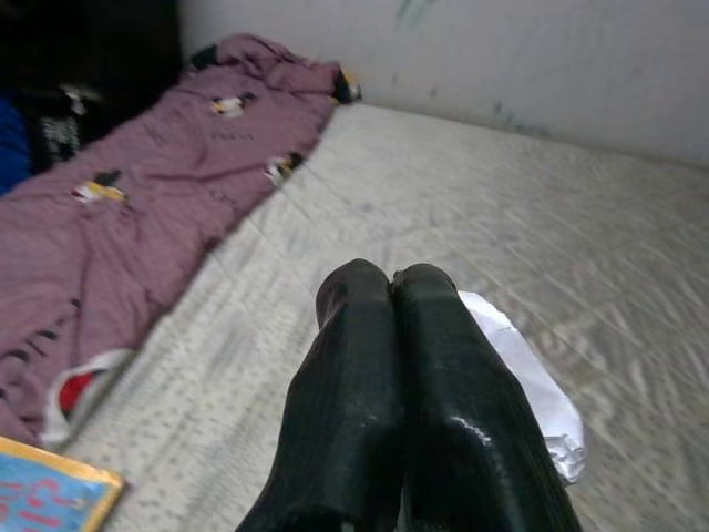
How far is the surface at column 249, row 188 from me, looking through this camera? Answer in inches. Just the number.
33.4

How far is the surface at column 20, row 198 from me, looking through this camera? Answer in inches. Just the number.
30.3

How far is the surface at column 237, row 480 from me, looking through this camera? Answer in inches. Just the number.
17.9

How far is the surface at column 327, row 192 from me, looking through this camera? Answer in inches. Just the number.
35.6

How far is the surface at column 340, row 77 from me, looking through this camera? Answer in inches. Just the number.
48.6

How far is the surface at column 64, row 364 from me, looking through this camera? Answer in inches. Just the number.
19.8

